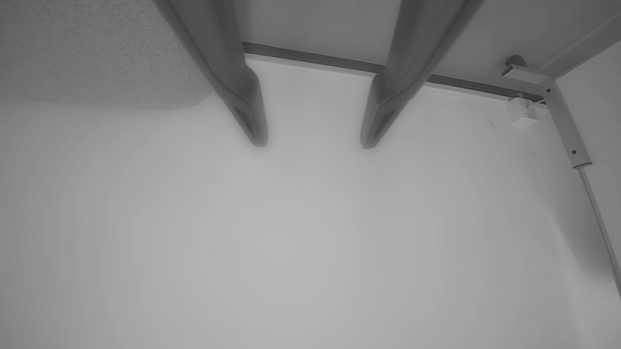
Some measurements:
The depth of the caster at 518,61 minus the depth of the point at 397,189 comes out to 10 centimeters.
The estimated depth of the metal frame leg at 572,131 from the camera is 67 centimeters.
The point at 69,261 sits 43 centimeters from the camera.
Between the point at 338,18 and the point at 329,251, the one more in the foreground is the point at 329,251.
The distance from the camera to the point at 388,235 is 59 centimeters.
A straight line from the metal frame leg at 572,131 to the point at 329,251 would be 80 centimeters long.
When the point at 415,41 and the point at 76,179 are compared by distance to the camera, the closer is the point at 415,41.
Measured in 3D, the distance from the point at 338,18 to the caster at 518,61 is 60 centimeters.
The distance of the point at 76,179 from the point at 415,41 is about 67 centimeters.
